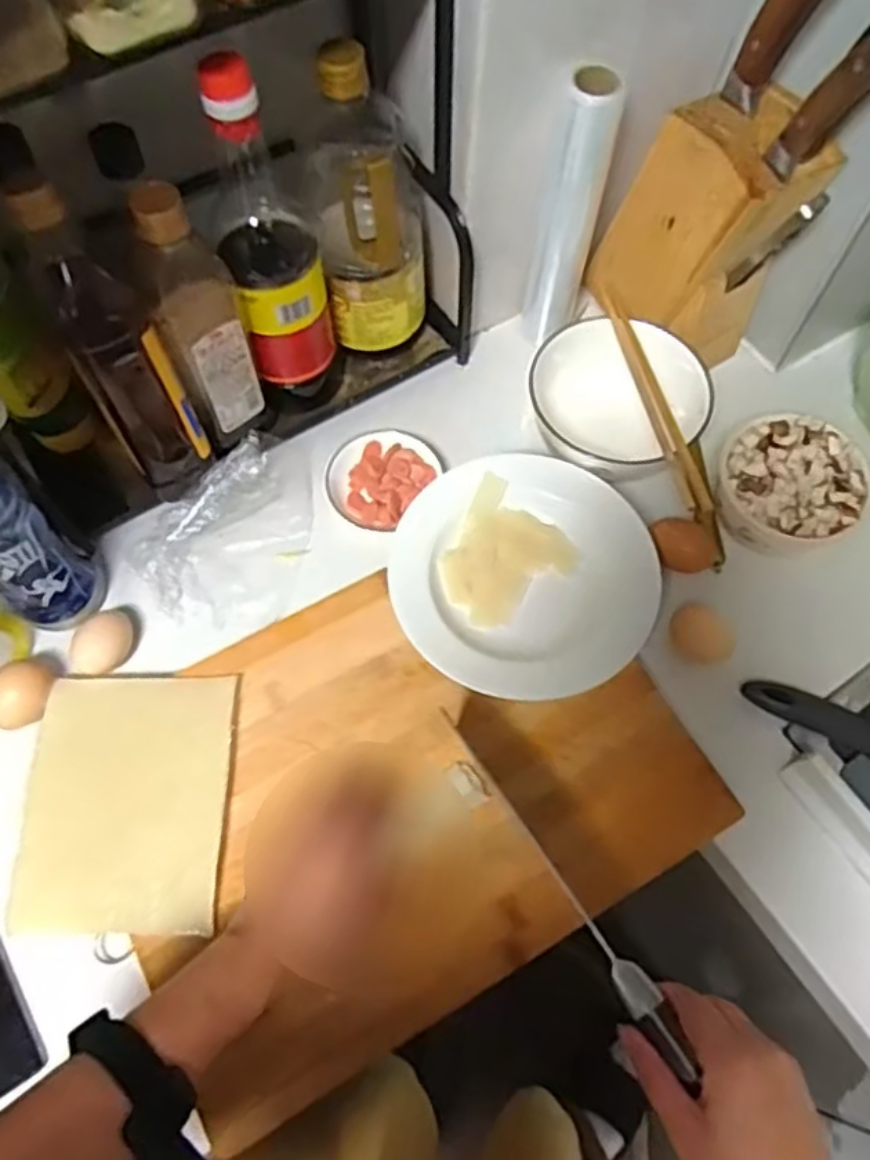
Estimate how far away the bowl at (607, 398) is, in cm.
68.1
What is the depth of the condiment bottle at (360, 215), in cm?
62.9
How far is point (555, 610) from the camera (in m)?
0.61
